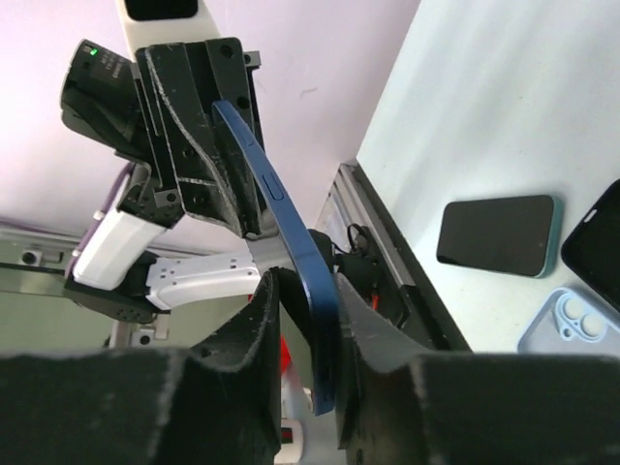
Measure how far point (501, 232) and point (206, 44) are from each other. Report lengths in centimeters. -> 29.2 cm
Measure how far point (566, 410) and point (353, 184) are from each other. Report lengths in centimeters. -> 70.6 cm
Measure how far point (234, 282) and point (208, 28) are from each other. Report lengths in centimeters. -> 33.4 cm
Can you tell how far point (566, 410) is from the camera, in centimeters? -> 3.1 cm
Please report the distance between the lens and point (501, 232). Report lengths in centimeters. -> 35.1 cm
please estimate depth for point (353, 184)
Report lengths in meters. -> 0.726 m
